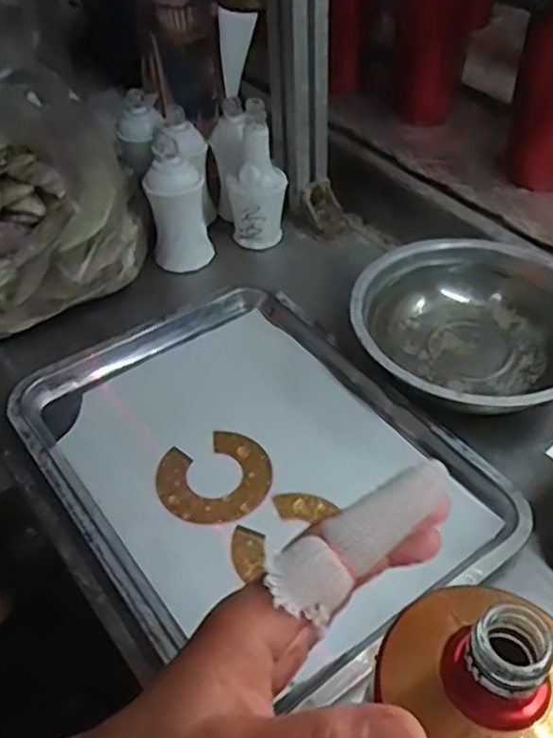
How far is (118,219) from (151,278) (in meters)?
0.073

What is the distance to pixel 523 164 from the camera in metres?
0.736

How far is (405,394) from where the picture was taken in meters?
0.532

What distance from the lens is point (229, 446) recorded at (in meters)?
0.531

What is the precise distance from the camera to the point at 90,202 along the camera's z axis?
0.591 metres

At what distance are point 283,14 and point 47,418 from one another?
40.8cm

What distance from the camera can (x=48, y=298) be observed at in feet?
1.966

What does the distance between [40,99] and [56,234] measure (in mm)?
206

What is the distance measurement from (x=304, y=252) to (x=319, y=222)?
38 millimetres

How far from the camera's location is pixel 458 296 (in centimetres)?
61.3

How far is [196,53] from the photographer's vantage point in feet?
2.378

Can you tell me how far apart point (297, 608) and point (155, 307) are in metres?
0.514

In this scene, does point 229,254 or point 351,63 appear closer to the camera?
point 229,254

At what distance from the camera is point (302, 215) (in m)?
0.745

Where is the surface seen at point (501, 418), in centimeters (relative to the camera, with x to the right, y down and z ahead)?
(17.6, 3.8, 53.1)

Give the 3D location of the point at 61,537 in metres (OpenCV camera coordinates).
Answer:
(-0.147, 0.116, 0.473)

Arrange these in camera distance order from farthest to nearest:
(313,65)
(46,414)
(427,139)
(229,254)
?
(427,139) > (229,254) > (313,65) > (46,414)

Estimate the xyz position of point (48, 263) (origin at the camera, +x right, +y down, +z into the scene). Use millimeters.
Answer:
(-190, -88, 587)

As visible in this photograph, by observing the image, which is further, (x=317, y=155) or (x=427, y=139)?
(x=427, y=139)

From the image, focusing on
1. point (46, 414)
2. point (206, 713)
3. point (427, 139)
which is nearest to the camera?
point (206, 713)

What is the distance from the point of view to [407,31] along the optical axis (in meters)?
0.814

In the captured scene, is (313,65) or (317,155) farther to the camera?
(317,155)

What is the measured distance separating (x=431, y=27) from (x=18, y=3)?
1.498ft
